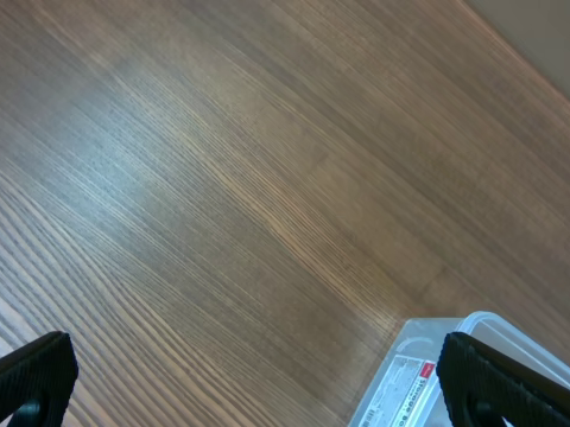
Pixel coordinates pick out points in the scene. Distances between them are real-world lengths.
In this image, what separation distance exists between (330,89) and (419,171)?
12.8cm

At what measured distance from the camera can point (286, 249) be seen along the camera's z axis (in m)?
0.362

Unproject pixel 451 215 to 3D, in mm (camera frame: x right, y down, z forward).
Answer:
(174, 2, 416)

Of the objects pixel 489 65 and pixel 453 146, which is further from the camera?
pixel 489 65

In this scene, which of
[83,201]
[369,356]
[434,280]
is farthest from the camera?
[434,280]

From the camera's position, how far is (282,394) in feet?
1.101

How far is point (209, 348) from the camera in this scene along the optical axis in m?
0.328

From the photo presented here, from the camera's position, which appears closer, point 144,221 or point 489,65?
point 144,221

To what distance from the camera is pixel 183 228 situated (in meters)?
0.342

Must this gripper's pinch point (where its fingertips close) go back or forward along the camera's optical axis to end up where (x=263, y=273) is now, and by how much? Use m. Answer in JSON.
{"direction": "forward", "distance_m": 0.257}

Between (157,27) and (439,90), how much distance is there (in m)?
0.312

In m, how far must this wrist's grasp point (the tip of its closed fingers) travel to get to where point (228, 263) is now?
0.255

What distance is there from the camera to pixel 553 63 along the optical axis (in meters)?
0.479

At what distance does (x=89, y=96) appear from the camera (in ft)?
1.126

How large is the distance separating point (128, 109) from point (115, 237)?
12.1 cm

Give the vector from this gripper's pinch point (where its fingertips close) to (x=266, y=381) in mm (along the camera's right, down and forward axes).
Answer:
(-10, 112, 239)

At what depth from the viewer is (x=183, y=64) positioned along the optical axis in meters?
0.373

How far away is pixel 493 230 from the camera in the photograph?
0.425m

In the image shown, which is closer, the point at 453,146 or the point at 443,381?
the point at 443,381

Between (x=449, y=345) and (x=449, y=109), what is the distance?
15.98 inches

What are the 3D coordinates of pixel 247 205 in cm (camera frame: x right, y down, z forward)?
(-3.6, -0.7, 36.1)

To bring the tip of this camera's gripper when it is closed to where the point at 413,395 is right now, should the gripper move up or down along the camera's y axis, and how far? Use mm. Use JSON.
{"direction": "down", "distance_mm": 99}

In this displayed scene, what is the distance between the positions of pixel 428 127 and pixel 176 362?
34.9cm

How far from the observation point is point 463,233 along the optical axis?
415 mm

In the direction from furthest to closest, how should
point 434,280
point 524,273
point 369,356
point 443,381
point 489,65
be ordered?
point 489,65 → point 524,273 → point 434,280 → point 369,356 → point 443,381

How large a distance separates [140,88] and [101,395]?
27.2 centimetres

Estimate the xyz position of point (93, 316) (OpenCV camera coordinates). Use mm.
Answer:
(-159, 85, 309)
